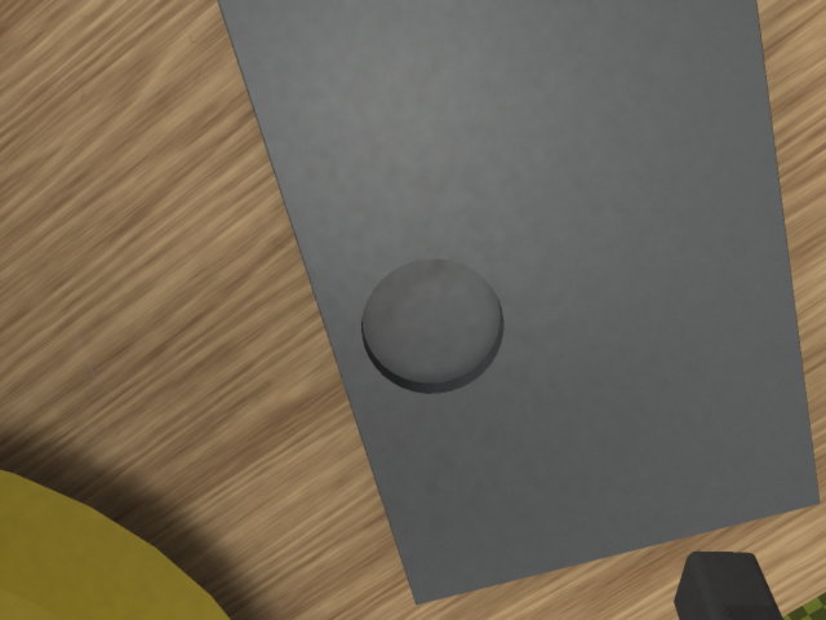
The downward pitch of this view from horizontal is 72°.
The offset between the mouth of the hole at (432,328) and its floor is 7 millimetres.
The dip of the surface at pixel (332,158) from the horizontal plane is 0°.
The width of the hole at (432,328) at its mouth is 37 millimetres.
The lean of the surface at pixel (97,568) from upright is 71°.
